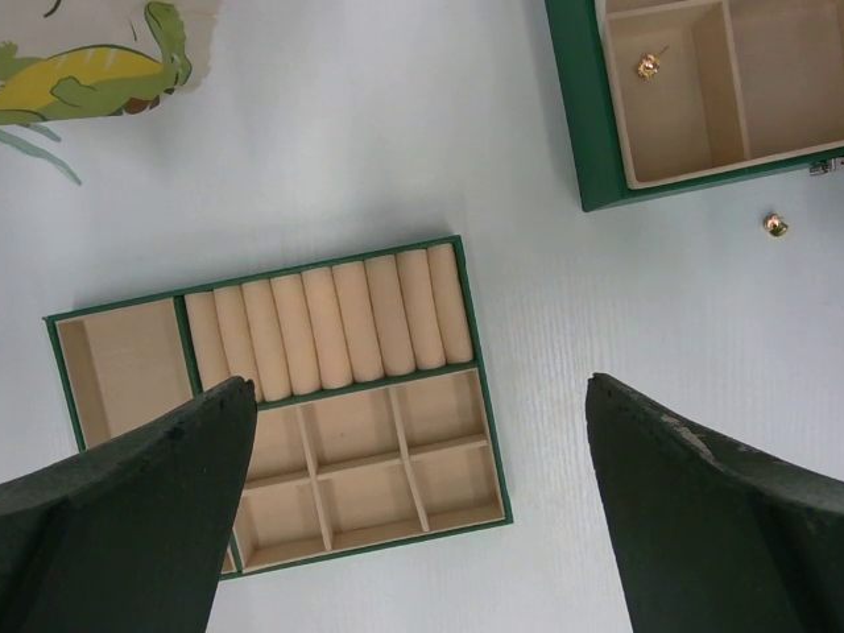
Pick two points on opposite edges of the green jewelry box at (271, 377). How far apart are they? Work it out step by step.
Real size: about 15.3 cm
Endpoints: (252, 276), (308, 562)
Apparent size = sqrt((308 - 252)^2 + (562 - 276)^2) = 291 px
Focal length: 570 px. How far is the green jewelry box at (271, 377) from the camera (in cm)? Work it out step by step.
Distance = focal length * real size / apparent size = 570 * 15.3 / 291 = 30.0 cm
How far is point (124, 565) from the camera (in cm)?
8.4
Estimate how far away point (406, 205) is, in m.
0.309
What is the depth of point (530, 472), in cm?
32.2
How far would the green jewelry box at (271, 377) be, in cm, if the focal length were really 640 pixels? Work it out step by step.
Distance = focal length * real size / apparent size = 640 * 15.3 / 291 = 33.6 cm
